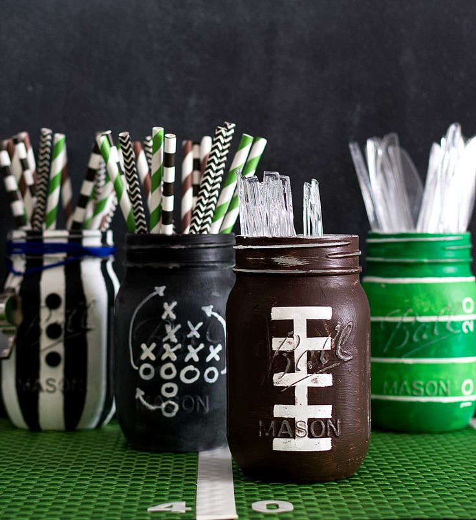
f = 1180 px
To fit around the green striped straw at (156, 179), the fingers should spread 0.006 meters.
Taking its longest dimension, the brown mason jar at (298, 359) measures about 0.131 meters.
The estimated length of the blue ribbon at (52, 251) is 0.069 meters.
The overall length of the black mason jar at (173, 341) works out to 0.126 meters.
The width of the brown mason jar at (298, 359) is 0.075 meters.
